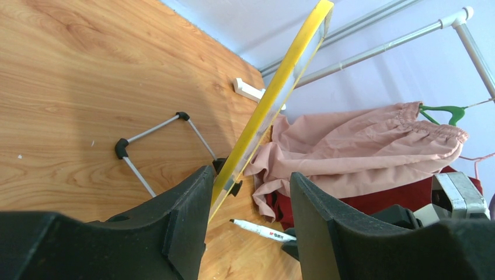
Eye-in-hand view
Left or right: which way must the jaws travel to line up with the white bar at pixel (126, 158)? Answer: The answer is left.
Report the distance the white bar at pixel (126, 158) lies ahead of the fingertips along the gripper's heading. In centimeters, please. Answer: Roughly 8.5cm.
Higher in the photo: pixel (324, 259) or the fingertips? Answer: In the photo, the fingertips appear higher than pixel (324, 259).
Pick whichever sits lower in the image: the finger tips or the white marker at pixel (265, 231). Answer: The white marker at pixel (265, 231) is lower in the image.
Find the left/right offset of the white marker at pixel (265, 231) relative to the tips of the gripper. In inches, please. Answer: Roughly 0.6in right for the white marker at pixel (265, 231).
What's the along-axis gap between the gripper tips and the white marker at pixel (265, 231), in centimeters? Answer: 1.4cm more.
